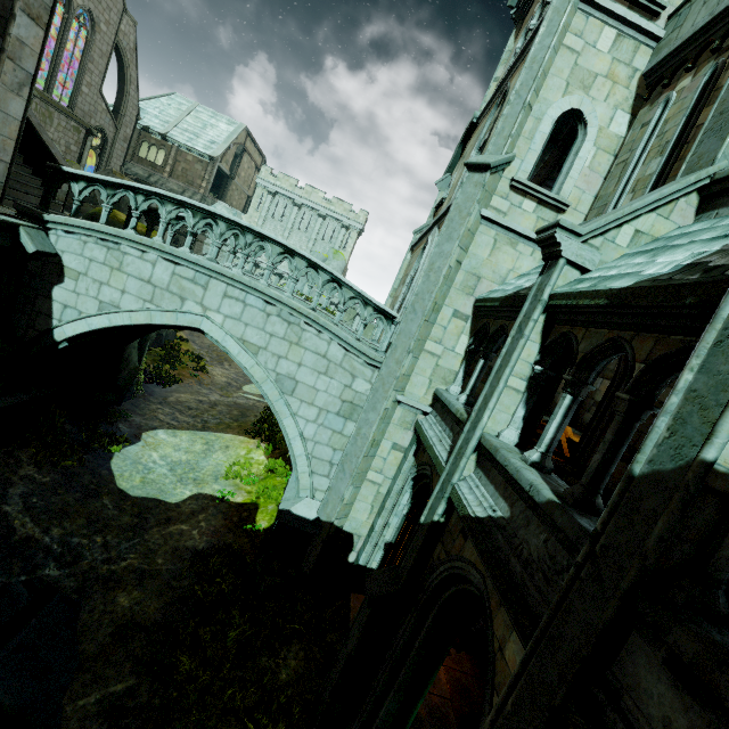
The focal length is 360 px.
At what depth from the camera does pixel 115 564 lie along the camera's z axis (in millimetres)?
8414

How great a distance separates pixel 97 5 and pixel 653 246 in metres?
40.1

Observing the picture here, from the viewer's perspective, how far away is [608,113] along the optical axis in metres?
8.23

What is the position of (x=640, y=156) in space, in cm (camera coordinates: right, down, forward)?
(557, -419, 736)

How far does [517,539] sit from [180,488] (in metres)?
10.6

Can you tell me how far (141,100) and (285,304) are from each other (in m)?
49.8

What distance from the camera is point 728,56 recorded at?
19.8 feet

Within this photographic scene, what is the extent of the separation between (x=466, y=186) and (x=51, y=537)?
12.2m

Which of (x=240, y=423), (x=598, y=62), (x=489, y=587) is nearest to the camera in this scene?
(x=489, y=587)

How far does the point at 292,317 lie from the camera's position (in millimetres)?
9016

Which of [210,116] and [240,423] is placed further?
[210,116]

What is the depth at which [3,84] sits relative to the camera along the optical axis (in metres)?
8.12

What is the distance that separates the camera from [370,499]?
9539mm

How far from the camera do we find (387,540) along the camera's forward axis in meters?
9.11

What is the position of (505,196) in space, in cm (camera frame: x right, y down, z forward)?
(326, -390, 845)

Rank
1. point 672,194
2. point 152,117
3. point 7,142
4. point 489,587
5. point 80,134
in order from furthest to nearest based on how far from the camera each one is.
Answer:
point 152,117, point 80,134, point 7,142, point 672,194, point 489,587

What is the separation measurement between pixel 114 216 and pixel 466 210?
11.9m

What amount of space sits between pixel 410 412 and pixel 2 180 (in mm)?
11516

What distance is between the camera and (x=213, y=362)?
25.7 m

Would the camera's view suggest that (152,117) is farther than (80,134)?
Yes

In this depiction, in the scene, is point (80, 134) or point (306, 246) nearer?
point (80, 134)

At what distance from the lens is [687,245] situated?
4207mm

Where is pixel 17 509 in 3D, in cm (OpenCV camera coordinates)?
(-775, 325, 815)
